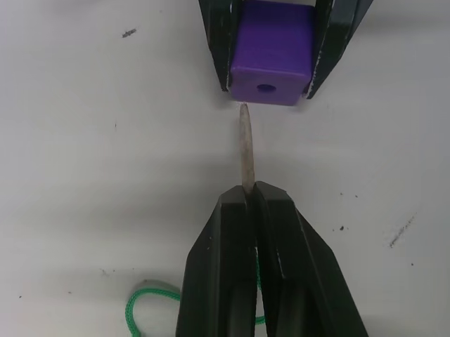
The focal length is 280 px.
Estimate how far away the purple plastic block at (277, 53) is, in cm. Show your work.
True size ≈ 2.7 cm
Edges: (235, 49), (311, 57)
Size in the image = √((311 - 235)² + (57 - 49)²) = 76 px
Depth = focal length × true size / size in the image = 280 × 2.7 / 76 = 9.9 cm
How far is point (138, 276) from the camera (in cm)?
12.1
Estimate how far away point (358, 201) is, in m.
0.12
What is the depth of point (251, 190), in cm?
9.9
